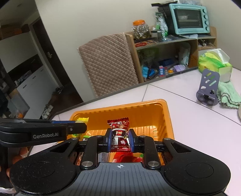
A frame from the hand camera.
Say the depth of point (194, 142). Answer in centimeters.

21.5 centimeters

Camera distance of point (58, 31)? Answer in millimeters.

863 millimeters

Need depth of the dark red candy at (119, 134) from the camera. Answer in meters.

0.137 meters

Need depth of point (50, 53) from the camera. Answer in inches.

90.7 inches

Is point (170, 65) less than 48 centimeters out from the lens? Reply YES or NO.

NO

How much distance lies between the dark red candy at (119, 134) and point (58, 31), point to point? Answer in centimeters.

127.1 centimeters

